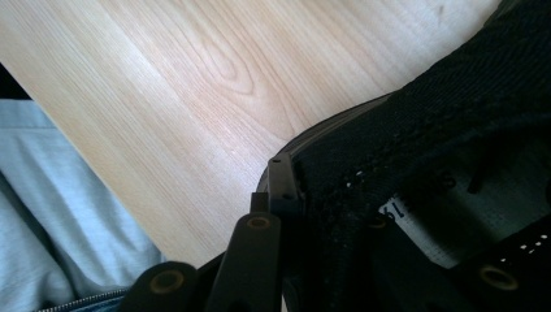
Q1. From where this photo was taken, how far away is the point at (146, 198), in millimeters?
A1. 189

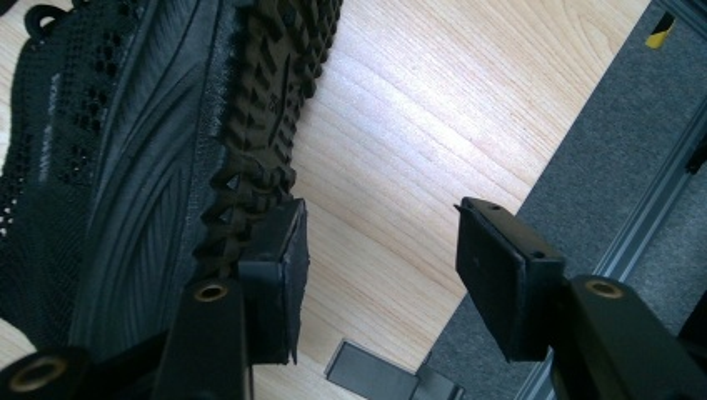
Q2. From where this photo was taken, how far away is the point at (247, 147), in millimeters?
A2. 115

